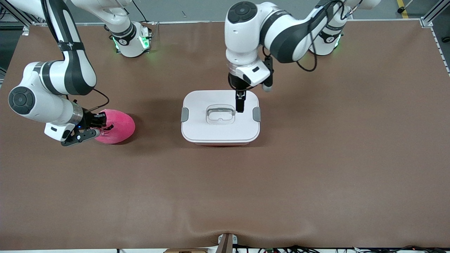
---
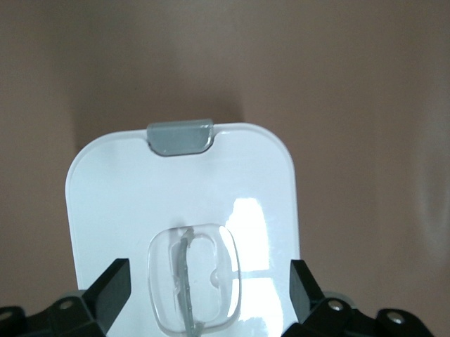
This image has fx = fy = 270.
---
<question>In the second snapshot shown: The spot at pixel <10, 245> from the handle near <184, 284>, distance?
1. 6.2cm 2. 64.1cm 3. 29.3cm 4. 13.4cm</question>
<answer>3</answer>
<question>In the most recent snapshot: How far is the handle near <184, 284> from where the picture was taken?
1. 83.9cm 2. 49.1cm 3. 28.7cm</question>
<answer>3</answer>
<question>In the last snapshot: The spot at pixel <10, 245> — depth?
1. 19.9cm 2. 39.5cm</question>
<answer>2</answer>
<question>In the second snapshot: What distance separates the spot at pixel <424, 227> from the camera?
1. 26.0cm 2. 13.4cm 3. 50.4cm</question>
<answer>3</answer>
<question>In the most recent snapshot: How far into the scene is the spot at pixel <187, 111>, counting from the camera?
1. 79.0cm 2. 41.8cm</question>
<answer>2</answer>
